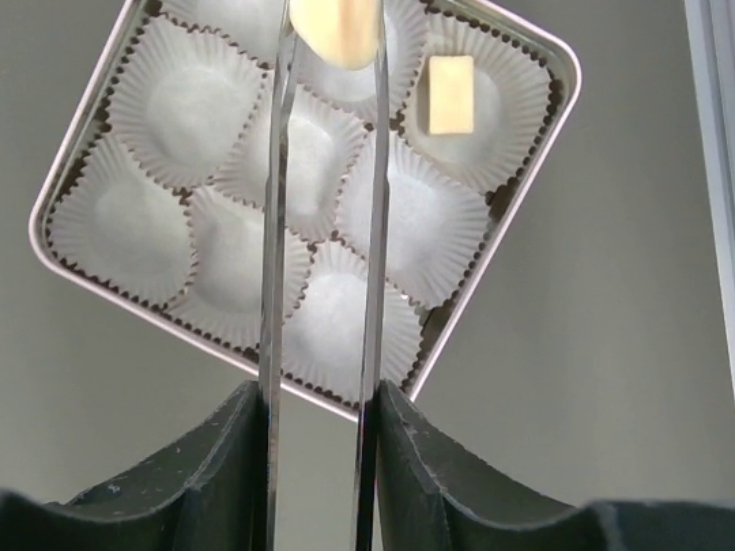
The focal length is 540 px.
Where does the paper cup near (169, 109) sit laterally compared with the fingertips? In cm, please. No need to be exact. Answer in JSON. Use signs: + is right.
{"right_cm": -7}
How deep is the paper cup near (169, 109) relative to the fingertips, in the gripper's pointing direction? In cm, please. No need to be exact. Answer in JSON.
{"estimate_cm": 15}
